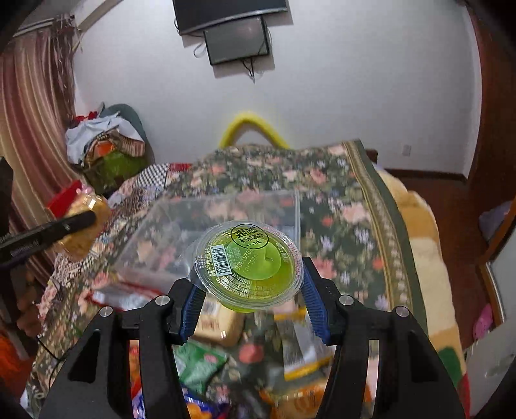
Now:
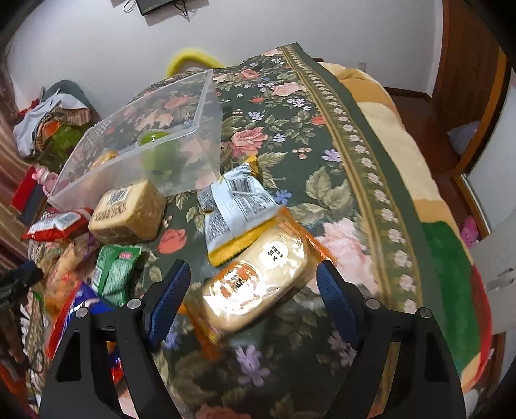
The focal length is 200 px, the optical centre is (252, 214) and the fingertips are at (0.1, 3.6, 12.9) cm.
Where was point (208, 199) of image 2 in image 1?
[290, 331]
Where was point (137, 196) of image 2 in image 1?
[229, 318]
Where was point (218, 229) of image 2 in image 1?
[294, 356]
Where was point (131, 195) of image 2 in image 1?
[222, 314]
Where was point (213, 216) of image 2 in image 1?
[291, 344]
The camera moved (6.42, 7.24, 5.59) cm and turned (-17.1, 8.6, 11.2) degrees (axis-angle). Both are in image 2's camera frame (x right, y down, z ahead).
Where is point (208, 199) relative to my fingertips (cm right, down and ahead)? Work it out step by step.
Same point in image 1: (290, 331)
Lens distortion: too large to triangulate
Depth ≈ 16.4 cm
Right of the camera = (x − centre x) × depth / focal length = (208 − 252) × 16.4 / 200 = -3.6 cm
Down from the camera = (y − centre y) × depth / focal length = (199 − 214) × 16.4 / 200 = -1.2 cm
From the fingertips = (right, down, depth) − fingertips = (-3.6, -1.2, 16.4) − (0.1, 3.6, 12.9) = (-3.7, -4.8, 3.5) cm
Between the fingers? no
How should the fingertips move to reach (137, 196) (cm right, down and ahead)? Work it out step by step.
Same point in image 1: (229, 318)
Lens distortion: too large to triangulate
Depth ≈ 15.7 cm
Right of the camera ≈ -10.3 cm
Down from the camera ≈ -1.6 cm
From the fingertips = (right, down, depth) − fingertips = (-10.3, -1.6, 15.7) − (0.1, 3.6, 12.9) = (-10.4, -5.2, 2.8) cm
Between the fingers? no
